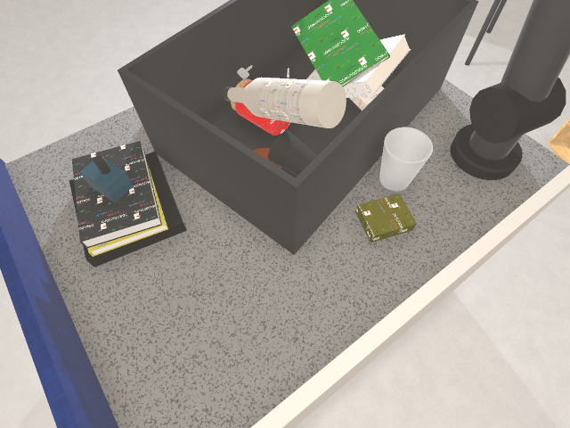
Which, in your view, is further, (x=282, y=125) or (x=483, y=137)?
(x=282, y=125)

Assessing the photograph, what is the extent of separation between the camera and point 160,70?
2.311ft

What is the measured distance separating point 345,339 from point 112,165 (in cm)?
50.6

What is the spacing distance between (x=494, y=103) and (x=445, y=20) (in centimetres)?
26.2

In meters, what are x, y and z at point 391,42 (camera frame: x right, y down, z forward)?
(0.224, -0.360, 0.774)

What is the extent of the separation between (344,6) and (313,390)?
75.3 centimetres

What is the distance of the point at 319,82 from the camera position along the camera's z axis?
1.988 feet

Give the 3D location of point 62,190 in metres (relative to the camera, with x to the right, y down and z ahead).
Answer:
(-0.471, -0.050, 0.780)

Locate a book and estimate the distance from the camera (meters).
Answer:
(127, 209), 0.663 meters

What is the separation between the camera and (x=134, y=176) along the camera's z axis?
70.1 centimetres

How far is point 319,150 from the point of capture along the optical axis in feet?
2.73

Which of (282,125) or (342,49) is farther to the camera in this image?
(282,125)

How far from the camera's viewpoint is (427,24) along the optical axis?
2.752ft

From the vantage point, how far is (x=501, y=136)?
68.6cm

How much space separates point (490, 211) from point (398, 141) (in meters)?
0.23

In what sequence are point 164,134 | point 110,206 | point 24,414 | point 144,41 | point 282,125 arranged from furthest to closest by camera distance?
point 144,41, point 24,414, point 282,125, point 164,134, point 110,206

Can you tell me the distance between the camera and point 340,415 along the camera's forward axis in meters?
1.22

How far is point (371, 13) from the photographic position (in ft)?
2.98

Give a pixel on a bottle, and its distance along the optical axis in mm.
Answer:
(292, 100), 627 mm

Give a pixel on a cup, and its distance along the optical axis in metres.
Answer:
[405, 150], 0.761 metres
